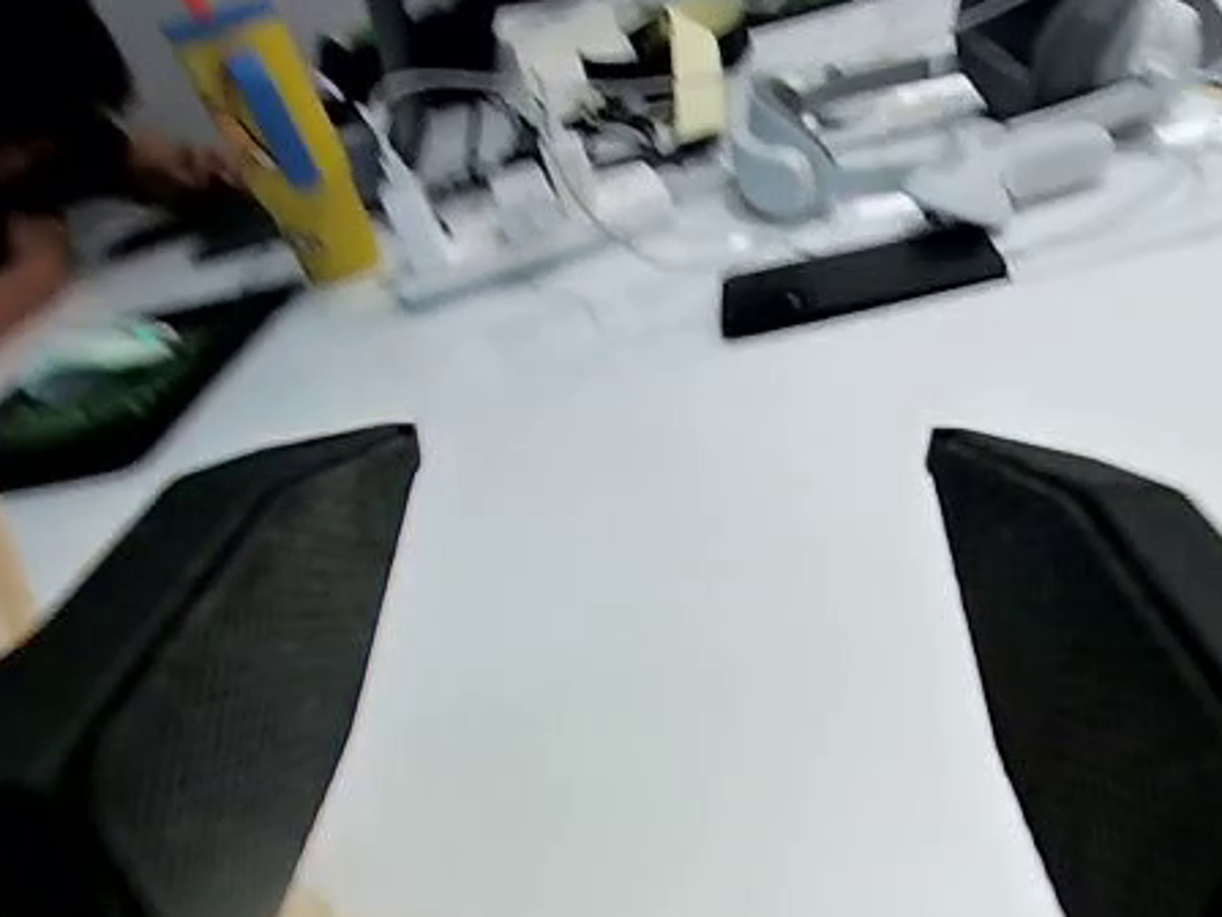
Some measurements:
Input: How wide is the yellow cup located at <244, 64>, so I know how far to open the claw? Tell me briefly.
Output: I'd put it at 7.2 cm.
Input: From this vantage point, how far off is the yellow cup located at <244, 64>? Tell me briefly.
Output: Somewhere near 61.6 cm.
